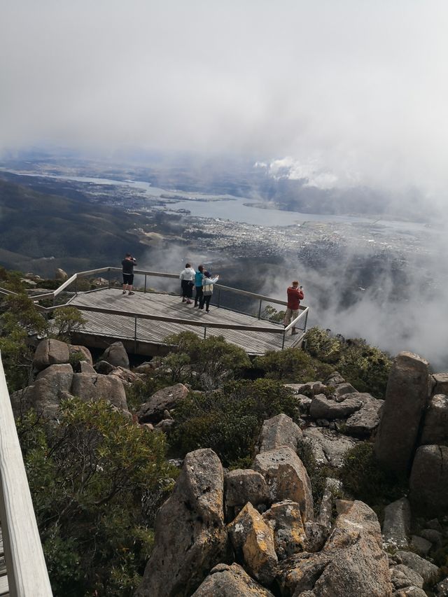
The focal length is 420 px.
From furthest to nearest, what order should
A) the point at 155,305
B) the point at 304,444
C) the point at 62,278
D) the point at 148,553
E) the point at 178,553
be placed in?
the point at 62,278
the point at 155,305
the point at 304,444
the point at 148,553
the point at 178,553

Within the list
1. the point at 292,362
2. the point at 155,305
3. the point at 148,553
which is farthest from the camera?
the point at 155,305

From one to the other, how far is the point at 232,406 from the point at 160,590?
6233mm

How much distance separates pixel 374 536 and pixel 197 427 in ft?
16.6

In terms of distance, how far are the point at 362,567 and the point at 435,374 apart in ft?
18.8

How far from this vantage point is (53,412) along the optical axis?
8773 mm

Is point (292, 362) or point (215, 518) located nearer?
point (215, 518)

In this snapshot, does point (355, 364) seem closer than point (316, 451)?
No

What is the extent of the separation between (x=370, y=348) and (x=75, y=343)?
14023 mm

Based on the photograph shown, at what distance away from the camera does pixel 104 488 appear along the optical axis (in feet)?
20.5

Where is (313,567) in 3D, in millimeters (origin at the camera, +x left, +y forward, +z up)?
(-922, 4344, -2784)

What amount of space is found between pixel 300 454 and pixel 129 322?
11.6m

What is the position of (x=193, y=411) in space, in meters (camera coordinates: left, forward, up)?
(0.77, 10.65, -2.85)

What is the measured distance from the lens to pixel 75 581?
5.51 meters

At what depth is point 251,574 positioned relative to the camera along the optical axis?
14.9 feet

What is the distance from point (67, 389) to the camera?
10.0 meters

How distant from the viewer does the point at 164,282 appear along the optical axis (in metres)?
71.2

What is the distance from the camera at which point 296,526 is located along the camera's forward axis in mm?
5203

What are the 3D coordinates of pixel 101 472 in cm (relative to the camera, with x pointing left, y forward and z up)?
(187, 641, -265)

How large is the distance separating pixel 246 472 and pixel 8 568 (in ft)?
15.2

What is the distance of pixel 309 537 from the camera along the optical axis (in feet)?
16.8

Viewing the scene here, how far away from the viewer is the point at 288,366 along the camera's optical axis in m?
15.4

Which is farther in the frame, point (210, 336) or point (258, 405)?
point (210, 336)
